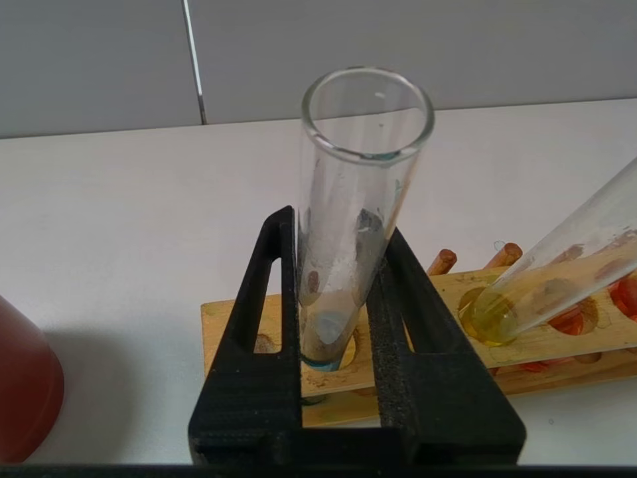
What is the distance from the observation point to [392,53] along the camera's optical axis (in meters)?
0.299

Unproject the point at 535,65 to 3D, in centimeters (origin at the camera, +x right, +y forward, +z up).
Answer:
(16.5, 33.4, 13.2)

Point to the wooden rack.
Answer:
(220, 324)

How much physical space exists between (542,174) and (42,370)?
0.343 meters

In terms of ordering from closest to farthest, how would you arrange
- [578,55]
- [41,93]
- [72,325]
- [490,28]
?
[72,325] < [41,93] < [490,28] < [578,55]

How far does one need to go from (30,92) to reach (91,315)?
0.519ft

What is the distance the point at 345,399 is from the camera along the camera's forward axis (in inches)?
8.17

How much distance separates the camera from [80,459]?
0.644 ft

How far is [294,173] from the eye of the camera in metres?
0.307

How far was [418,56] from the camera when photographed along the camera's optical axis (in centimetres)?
30.6

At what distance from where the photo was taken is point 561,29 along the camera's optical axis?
1.011 feet

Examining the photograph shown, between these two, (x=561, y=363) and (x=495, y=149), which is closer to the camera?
(x=561, y=363)

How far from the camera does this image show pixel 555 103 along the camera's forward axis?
0.378 meters

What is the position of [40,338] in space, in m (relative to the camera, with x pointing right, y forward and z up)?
(-0.132, 0.193, -0.047)

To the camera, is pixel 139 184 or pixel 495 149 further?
pixel 495 149

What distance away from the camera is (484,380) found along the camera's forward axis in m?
0.075

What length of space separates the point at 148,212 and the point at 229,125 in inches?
3.78

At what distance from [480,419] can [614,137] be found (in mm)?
376
